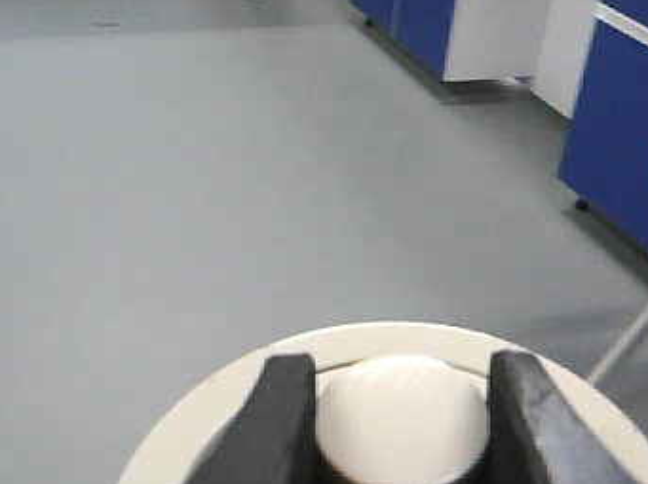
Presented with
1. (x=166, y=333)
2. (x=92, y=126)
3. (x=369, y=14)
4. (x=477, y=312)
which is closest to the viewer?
(x=166, y=333)

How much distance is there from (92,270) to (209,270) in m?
0.239

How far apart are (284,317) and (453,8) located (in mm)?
1311

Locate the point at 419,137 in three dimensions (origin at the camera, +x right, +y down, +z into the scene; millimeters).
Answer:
(279, -307, 2725)

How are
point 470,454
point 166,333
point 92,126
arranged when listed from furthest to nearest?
1. point 92,126
2. point 166,333
3. point 470,454

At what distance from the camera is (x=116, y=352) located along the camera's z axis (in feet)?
5.811

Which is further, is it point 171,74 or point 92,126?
point 171,74

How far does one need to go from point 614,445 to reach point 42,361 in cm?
168.6

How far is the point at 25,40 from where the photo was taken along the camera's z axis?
3077mm

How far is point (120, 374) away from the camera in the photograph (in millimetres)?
1716

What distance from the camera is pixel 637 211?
2.074m

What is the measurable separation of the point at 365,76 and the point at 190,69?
1.870 feet

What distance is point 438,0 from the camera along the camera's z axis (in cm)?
285.7

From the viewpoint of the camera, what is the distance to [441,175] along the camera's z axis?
2519 mm

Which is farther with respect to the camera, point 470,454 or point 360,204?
point 360,204

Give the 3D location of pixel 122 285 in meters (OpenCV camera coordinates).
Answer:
(-0.407, 0.088, 1.957)

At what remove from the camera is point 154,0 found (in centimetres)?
357.8

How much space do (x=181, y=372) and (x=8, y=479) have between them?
34.8 cm

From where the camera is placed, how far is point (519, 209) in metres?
2.387

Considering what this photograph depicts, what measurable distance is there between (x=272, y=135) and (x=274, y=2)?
1266 millimetres

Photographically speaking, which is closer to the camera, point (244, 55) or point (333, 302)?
point (333, 302)

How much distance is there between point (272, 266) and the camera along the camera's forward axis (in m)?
2.058

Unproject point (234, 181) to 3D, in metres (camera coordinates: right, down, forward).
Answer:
(-0.223, -0.154, 2.384)
